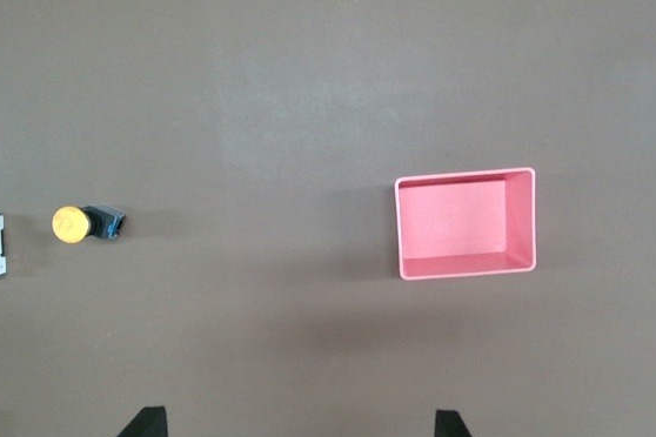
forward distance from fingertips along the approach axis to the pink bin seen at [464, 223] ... 39 centimetres.
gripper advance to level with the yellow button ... 33 centimetres.
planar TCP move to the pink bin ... Right: 17 centimetres, then up: 5 centimetres.
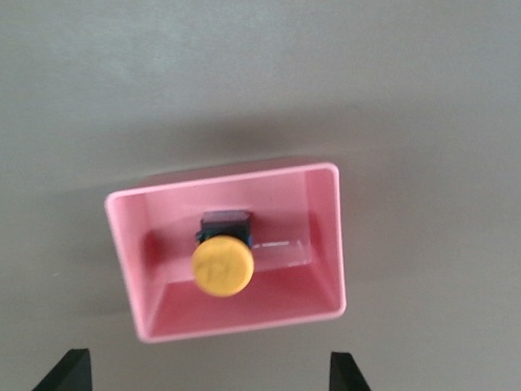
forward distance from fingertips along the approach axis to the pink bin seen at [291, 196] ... 17 centimetres.
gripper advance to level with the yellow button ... 9 centimetres.
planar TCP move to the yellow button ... Right: 0 centimetres, then up: 2 centimetres.
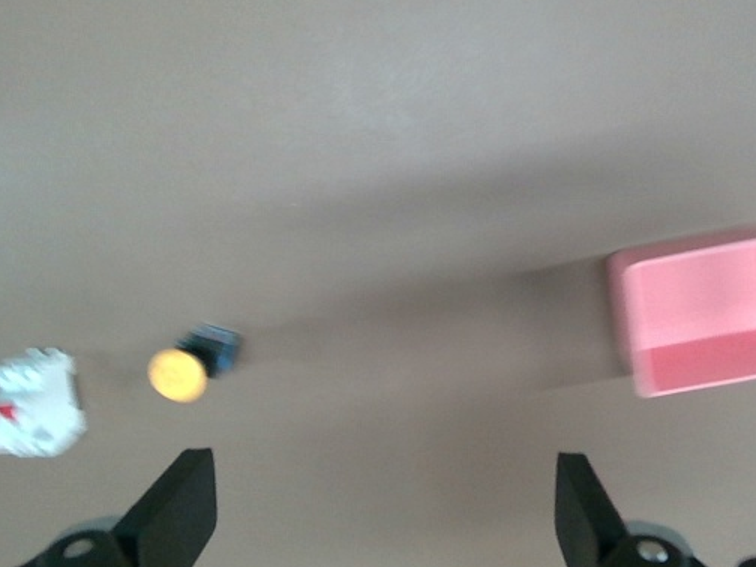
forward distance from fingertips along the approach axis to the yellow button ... 27 centimetres.
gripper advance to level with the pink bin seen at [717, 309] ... 34 centimetres.
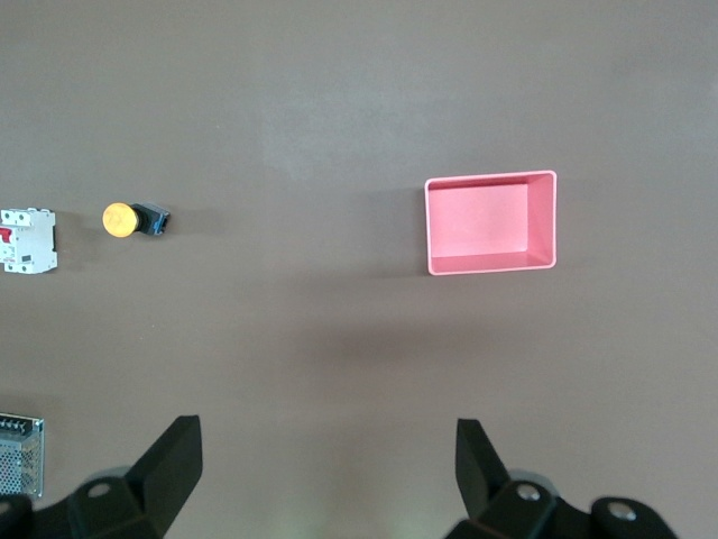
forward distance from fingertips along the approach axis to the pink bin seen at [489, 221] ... 40 centimetres.
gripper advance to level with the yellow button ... 34 centimetres.
